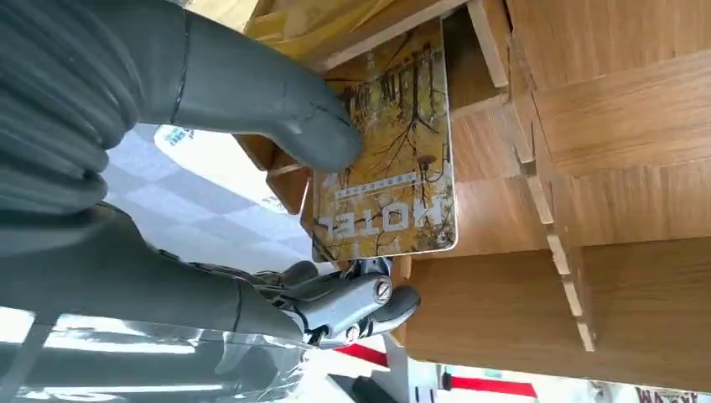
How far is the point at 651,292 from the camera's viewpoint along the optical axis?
164 millimetres

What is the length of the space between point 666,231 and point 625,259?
22mm

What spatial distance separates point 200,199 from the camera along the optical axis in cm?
237.4

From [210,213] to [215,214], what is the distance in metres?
0.034

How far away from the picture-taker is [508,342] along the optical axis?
192 mm

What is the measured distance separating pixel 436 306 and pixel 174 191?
2415 millimetres

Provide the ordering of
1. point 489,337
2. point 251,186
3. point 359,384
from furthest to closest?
point 359,384, point 251,186, point 489,337

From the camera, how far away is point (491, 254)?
218 millimetres

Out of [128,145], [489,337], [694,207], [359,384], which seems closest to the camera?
[694,207]

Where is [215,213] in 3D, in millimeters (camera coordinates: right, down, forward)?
(-994, 67, 2550)

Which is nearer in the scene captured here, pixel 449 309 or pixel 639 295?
pixel 639 295

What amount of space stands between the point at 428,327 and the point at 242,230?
106.99 inches

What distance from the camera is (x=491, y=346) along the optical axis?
196mm

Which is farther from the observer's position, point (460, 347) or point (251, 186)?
point (251, 186)

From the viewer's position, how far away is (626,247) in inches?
7.00

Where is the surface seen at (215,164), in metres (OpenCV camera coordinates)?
(-0.101, -0.028, 0.258)

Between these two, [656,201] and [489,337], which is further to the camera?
[489,337]

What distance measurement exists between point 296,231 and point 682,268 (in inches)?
103.81

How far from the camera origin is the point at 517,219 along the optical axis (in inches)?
7.46

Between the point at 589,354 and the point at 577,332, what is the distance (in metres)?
0.011

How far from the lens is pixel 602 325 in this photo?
169mm

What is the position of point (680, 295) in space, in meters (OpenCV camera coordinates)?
(0.142, 0.040, 0.158)

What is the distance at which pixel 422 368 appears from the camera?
1.311 meters
